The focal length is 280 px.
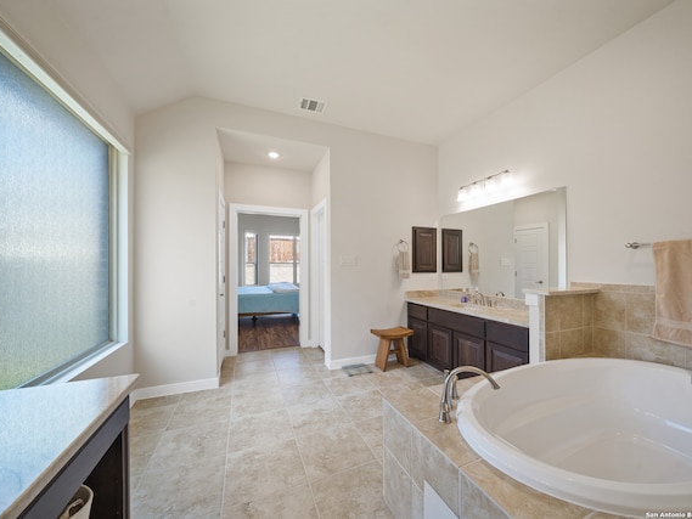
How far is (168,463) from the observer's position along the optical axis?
176 cm

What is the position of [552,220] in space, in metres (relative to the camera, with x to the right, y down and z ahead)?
(1.79, -0.33, 2.28)

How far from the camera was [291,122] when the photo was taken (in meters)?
3.09

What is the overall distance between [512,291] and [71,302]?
3.50 metres

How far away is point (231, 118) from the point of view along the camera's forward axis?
2883 mm

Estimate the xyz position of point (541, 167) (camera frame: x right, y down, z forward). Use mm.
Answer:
(1746, -818, 2358)

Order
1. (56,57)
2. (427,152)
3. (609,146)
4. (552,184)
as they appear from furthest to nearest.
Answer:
(427,152), (552,184), (609,146), (56,57)

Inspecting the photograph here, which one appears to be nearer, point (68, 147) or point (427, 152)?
point (68, 147)

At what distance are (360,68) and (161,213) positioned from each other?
7.17ft

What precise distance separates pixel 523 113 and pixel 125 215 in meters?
3.66

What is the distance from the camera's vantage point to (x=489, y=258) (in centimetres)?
296

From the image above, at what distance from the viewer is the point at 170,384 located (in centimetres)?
267

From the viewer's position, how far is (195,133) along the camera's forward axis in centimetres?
277

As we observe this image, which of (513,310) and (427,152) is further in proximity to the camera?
(427,152)

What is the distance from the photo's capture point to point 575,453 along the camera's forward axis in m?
1.39

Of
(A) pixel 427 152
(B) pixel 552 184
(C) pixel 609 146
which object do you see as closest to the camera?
(C) pixel 609 146

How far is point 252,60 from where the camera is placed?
2282mm

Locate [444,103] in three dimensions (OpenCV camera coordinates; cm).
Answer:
(101, -158, 275)

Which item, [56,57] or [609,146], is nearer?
[56,57]

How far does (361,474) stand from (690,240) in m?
2.35

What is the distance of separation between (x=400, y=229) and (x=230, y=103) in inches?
90.4

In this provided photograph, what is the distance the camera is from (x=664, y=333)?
157cm

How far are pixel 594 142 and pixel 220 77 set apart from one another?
10.1 feet
